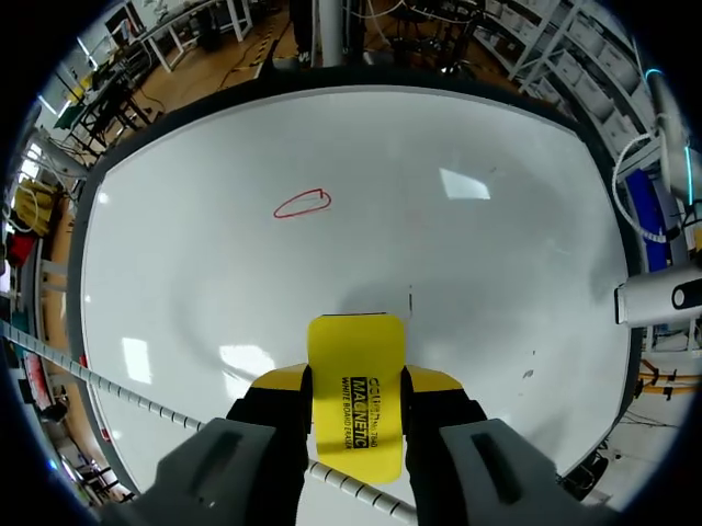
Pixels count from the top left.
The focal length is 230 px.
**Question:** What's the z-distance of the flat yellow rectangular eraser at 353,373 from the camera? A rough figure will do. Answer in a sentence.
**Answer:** Its depth is about 98 mm.

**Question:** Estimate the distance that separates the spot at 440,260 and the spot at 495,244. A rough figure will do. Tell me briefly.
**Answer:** Close to 59 mm.

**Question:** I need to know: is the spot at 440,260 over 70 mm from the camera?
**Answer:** yes

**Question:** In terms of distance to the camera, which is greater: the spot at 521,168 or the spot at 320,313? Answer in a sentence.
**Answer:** It would be the spot at 521,168.

